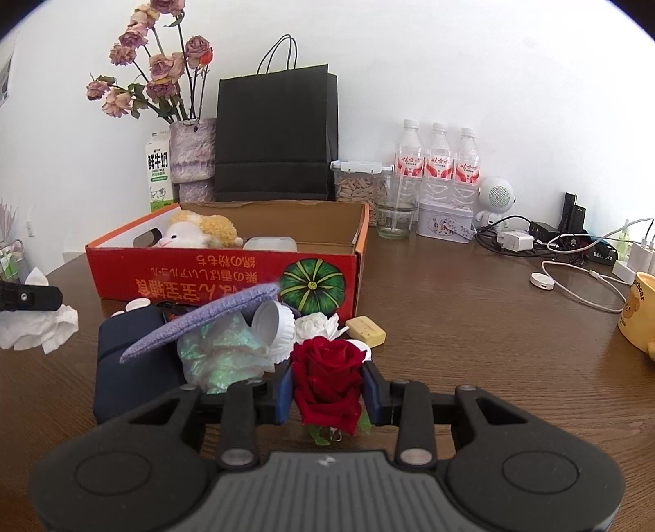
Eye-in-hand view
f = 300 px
How much extra depth does the point at [428, 46] have over the point at [514, 359]? Use centimeters. Answer in JSON. Answer: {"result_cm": 24.0}
For this image, determine the depth of the point at [457, 67]. Use centimeters. Answer in JSON. Answer: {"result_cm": 48.4}
For this image, determine the depth of the point at [253, 479]. Use centimeters. Answer in JSON. Answer: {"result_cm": 4.9}
I want to know how far the point at [502, 154] is from the camera. Use centimeters. Answer in JSON. Answer: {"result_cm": 55.2}
Depth estimate for the point at [315, 114], please. Use centimeters. Answer in JSON. Answer: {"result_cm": 50.0}
Let me know the depth of the point at [468, 172]. Use centimeters. Answer in JSON. Answer: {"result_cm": 54.7}
